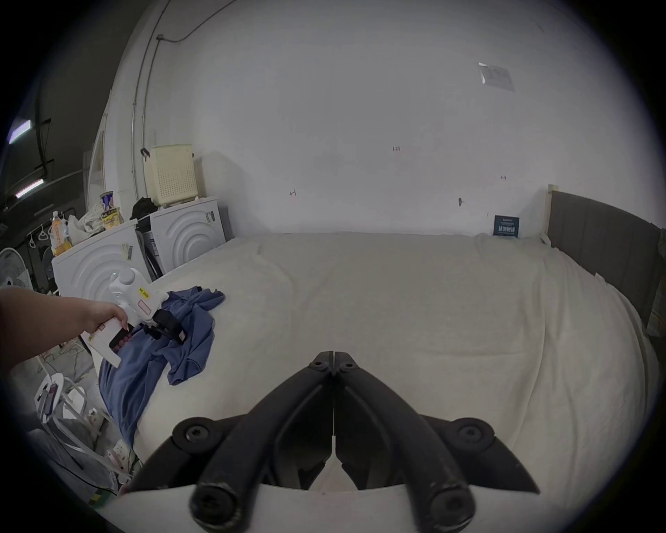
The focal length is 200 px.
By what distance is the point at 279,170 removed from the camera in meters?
1.16

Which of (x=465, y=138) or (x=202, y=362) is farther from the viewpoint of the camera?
(x=465, y=138)

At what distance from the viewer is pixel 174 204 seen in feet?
3.63

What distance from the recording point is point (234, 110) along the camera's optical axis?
3.450 feet

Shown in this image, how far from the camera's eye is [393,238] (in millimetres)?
905

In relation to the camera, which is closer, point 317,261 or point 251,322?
point 251,322

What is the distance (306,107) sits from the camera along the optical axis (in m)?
0.93

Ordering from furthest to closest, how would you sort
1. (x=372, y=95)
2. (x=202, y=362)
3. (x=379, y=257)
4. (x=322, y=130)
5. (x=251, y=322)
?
(x=322, y=130) → (x=372, y=95) → (x=379, y=257) → (x=251, y=322) → (x=202, y=362)

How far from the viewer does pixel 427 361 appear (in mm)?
279

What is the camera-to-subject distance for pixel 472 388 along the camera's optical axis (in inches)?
8.26

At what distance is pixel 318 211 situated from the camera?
118.3 centimetres

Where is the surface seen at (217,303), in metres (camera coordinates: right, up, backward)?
(-0.331, -0.106, -0.499)

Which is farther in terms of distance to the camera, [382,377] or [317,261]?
[317,261]

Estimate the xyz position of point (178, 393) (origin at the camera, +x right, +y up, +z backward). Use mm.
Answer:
(-279, -229, -234)

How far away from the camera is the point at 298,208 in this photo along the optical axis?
4.003ft

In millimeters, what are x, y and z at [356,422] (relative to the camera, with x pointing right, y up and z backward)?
(10, -65, -66)

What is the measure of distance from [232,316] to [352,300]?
304 millimetres

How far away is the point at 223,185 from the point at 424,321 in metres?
1.64

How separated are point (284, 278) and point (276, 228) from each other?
0.83 metres

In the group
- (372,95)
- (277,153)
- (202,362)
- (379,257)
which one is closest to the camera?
(202,362)

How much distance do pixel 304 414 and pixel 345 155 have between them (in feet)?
3.79

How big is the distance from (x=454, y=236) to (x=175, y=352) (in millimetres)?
1162

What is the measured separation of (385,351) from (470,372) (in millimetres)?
152
